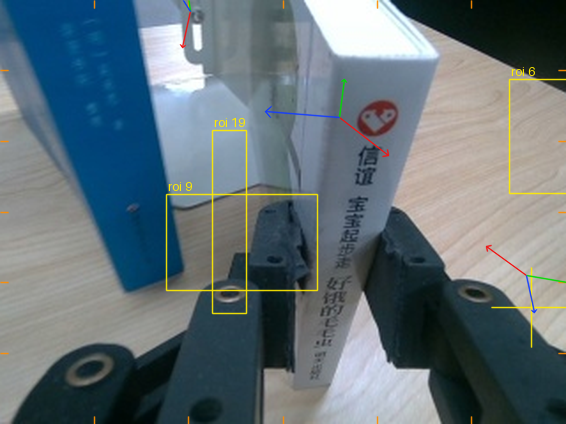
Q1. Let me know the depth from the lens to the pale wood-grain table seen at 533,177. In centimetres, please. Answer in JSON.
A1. {"result_cm": 25.3}

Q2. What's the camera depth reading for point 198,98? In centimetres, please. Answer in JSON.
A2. {"result_cm": 28.5}

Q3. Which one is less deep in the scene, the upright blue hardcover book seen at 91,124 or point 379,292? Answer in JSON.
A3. {"result": "point 379,292"}

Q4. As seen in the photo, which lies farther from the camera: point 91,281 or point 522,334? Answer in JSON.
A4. {"result": "point 91,281"}

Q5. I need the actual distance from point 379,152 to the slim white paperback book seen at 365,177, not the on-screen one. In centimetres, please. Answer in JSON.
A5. {"result_cm": 0.6}

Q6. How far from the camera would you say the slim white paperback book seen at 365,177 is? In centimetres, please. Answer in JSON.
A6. {"result_cm": 7.0}

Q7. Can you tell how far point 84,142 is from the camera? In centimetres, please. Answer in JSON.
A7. {"result_cm": 11.4}

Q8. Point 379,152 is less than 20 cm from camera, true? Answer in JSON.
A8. {"result": true}

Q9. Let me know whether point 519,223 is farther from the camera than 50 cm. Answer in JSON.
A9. {"result": false}

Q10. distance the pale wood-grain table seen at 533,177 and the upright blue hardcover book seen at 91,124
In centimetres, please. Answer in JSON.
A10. {"result_cm": 26.5}

